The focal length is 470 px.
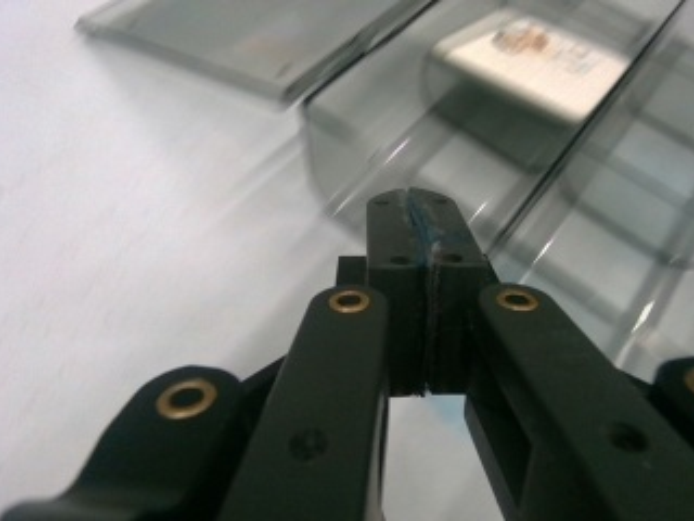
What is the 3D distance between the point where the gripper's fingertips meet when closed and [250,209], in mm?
74

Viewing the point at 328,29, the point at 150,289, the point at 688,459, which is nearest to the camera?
the point at 688,459

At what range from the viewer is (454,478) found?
0.412ft

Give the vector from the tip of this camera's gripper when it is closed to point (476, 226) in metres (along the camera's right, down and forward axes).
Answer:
(0.032, -0.007, 0.054)

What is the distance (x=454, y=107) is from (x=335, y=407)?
6.22 inches

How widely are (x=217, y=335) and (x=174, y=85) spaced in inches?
4.14

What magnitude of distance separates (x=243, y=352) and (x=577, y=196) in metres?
0.129

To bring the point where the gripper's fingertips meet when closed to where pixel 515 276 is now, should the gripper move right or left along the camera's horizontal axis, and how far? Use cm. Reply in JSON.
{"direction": "right", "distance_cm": 4.3}

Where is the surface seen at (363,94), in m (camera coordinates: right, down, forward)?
(0.007, -0.067, 0.189)

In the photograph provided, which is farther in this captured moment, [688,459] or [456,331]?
[456,331]

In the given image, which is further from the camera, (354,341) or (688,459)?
(354,341)

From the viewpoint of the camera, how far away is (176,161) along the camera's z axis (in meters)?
0.172

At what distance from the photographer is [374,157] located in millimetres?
174

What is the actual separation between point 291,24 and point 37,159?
0.113 metres

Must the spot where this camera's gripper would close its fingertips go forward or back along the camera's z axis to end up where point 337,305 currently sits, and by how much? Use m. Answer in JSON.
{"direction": "back", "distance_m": 0.028}

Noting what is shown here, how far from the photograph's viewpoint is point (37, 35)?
0.654 feet

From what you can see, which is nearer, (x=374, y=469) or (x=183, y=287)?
(x=374, y=469)

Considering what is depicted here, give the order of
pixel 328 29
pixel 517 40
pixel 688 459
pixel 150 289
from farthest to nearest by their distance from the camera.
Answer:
pixel 328 29, pixel 517 40, pixel 150 289, pixel 688 459

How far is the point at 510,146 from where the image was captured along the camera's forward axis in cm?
17.8

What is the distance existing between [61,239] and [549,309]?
150 millimetres

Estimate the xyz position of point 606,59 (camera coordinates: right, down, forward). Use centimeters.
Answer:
(9.7, -7.5, 16.8)

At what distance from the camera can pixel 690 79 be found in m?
0.197

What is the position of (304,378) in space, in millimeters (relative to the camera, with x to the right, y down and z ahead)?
(-5, 15, 62)

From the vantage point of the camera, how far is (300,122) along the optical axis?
181 millimetres

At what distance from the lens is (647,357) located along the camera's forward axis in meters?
0.141

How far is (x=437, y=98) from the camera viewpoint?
18.8 centimetres

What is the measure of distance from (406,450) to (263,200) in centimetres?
9.3
